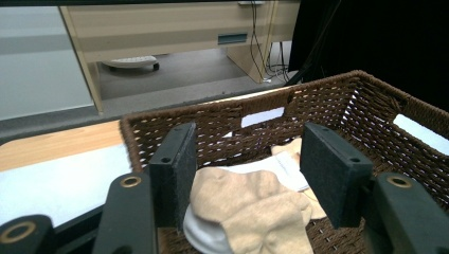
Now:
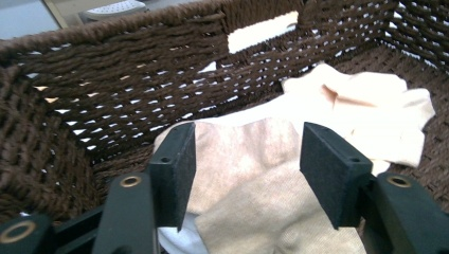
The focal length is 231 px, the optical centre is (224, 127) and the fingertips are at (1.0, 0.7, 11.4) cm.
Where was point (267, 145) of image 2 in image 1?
[261, 186]
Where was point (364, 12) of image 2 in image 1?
[325, 109]
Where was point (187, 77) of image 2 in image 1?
[214, 140]
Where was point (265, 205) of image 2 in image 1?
[259, 217]
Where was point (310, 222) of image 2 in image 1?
[283, 231]
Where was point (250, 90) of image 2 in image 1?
[250, 151]
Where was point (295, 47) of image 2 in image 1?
[281, 126]
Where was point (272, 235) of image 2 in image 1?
[262, 234]
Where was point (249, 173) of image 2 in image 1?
[249, 201]
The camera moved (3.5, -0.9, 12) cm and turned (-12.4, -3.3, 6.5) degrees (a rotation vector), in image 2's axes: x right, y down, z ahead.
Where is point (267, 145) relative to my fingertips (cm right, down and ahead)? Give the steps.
Same point in image 1: (261, 186)
Lens distortion: small
With the camera's turn undone = (261, 186) rotated by (12.4, 3.3, -6.5) degrees = (277, 130)
Shift in y = 130 - 145 = -15 px
Pixels from centre = 130 - 127 = 3 px
Depth = (focal length · move down - pixels from centre · move ahead) / shift = (231 · (-0.9) - 3 · 12) / (-15) = (-207.9 - 36) / (-15) = -243.9 / (-15) = 16.3 cm
Right of the camera = (x - centre x) · depth / focal length = (267 - 224) · 16.3 / 231 = 3.0 cm
Down from the camera = (y - centre y) · depth / focal length = (145 - 127) · 16.3 / 231 = 1.3 cm
From the fingertips = (right, down, depth) - fingertips = (3.0, 1.3, 16.3) - (1.0, 0.7, 11.4) = (2.0, 0.6, 4.9) cm
Would closing now pinch that exact spot? no
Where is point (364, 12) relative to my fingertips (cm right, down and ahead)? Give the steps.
Same point in image 1: (325, 109)
Lens distortion: small
With the camera's turn undone = (325, 109) rotated by (12.4, 3.3, -6.5) degrees = (341, 43)
Shift in y = 43 - 12 = 31 px
Pixels from centre = 43 - 127 = -84 px
Depth = (focal length · move down - pixels from centre · move ahead) / shift = (231 · (-0.9) - (-84) · 12) / 31 = (-207.9 - (-1008)) / 31 = 800.1 / 31 = 25.8 cm
Right of the camera ≈ 15.8 cm
Down from the camera ≈ -13.0 cm
From the fingertips = (right, down, depth) - fingertips = (15.8, -13.0, 25.8) - (1.0, 0.7, 11.4) = (14.8, -13.7, 14.4) cm
Would closing now pinch that exact spot? no
